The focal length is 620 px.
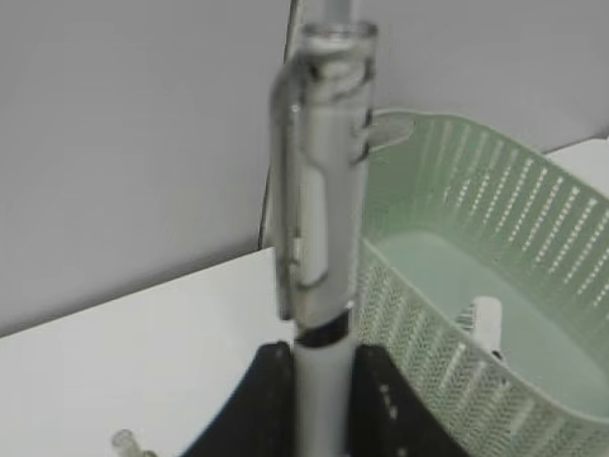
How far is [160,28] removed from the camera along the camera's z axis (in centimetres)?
28.0

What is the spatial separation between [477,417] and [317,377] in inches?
7.49

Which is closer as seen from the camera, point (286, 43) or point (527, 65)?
point (286, 43)

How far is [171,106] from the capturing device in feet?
1.015

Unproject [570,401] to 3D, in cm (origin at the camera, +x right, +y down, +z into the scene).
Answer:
(14.8, 9.7, 35.0)

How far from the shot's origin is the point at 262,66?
32.6 cm

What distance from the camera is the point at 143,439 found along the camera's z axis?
30.1 centimetres

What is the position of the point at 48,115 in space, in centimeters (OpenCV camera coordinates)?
(-11.3, -5.0, 27.6)

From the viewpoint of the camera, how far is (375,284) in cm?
29.6

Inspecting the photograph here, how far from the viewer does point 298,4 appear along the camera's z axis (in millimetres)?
314

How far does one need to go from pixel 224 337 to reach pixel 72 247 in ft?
0.313

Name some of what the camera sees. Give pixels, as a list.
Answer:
- clear pen (320,222)

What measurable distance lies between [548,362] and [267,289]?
173 mm

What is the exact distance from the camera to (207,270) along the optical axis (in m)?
0.390

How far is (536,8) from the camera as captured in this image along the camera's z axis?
0.425 m

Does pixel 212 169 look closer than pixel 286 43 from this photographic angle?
No

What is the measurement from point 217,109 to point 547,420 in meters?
0.213

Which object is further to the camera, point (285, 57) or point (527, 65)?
point (527, 65)
